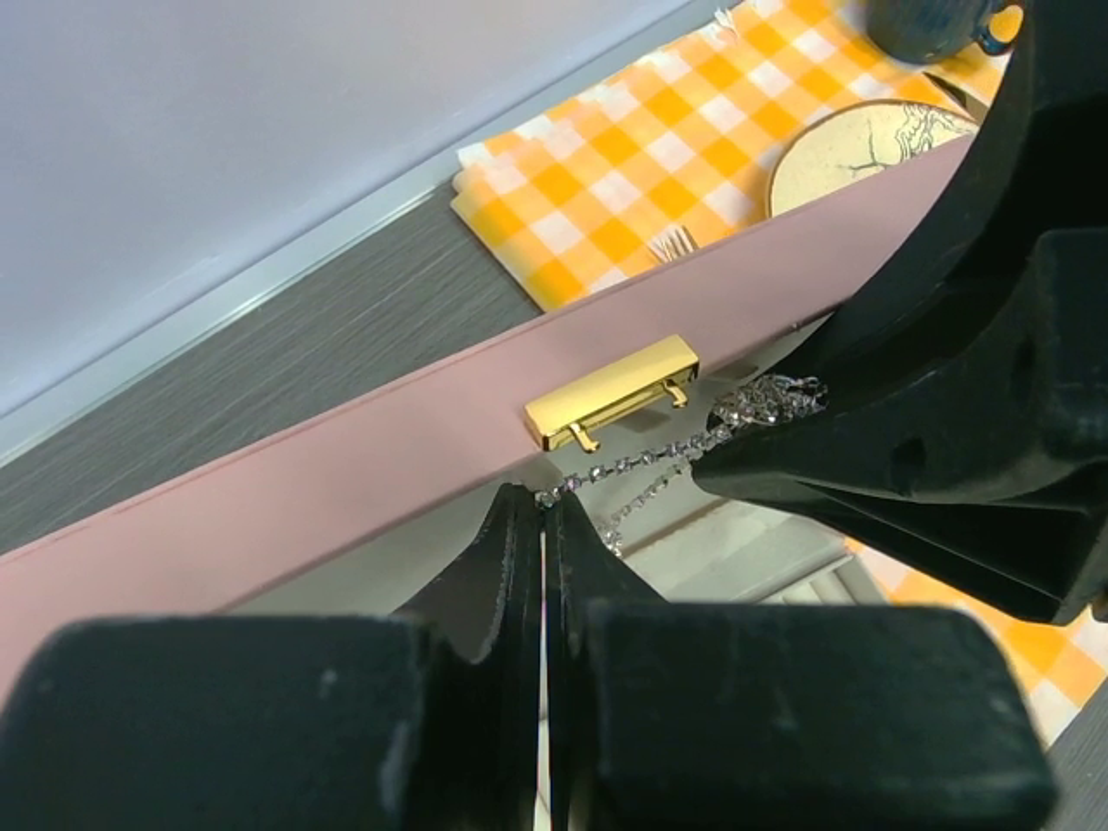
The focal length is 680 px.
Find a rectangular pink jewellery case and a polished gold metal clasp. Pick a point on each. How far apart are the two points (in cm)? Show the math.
Rectangular pink jewellery case: pixel (205, 541), depth ≈ 11.0 cm
Polished gold metal clasp: pixel (629, 385), depth ≈ 11.8 cm
Difference in the image plane ≈ 7.4 cm
Depth difference = 11.8 − 11.0 = 0.8 cm
Straight-line distance = √(difference in the image plane² + depth difference²) = √(7.4² + 0.8²) = 7.4 cm
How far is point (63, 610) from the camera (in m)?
0.11
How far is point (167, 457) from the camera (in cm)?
34.9
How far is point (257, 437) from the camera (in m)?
0.36
